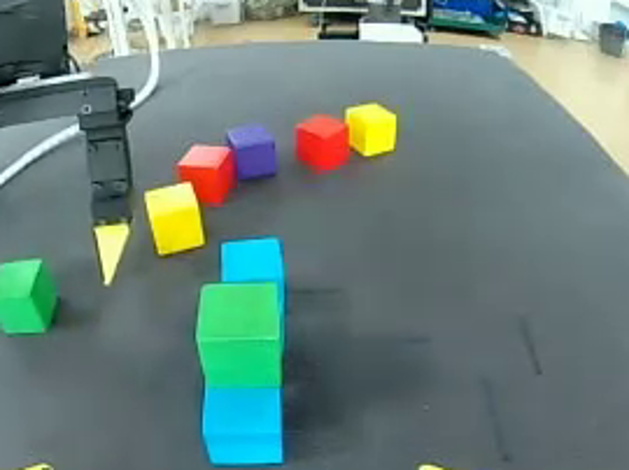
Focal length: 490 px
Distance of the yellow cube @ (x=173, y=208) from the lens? 28.8 cm
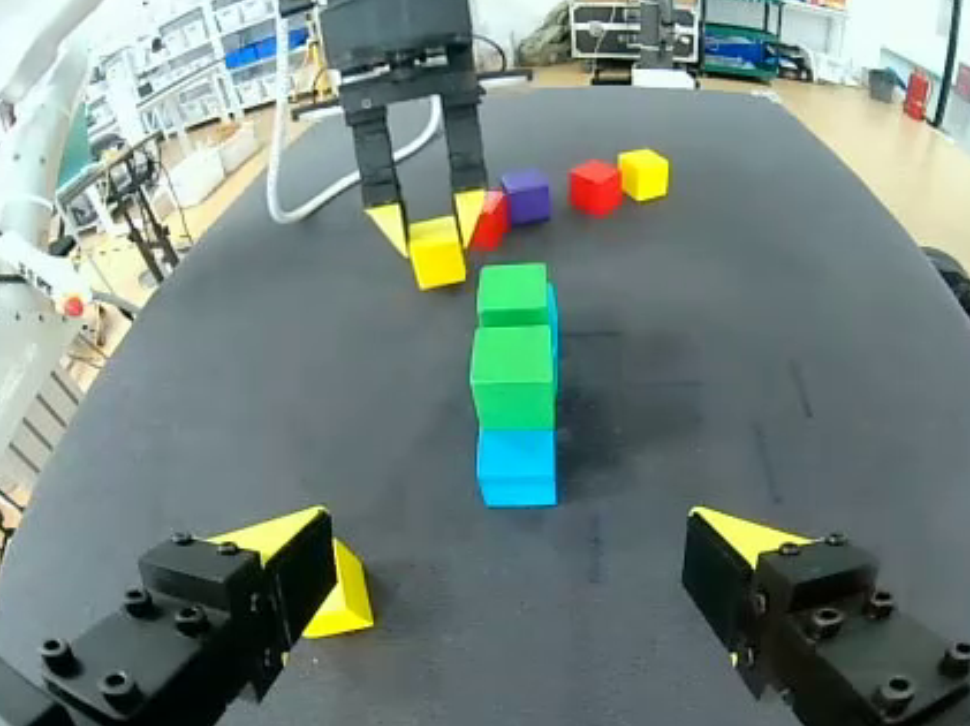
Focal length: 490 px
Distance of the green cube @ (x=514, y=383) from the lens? 17.4 cm
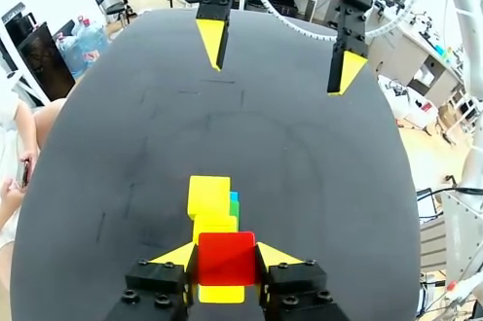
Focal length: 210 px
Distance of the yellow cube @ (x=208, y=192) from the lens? 15.2 cm
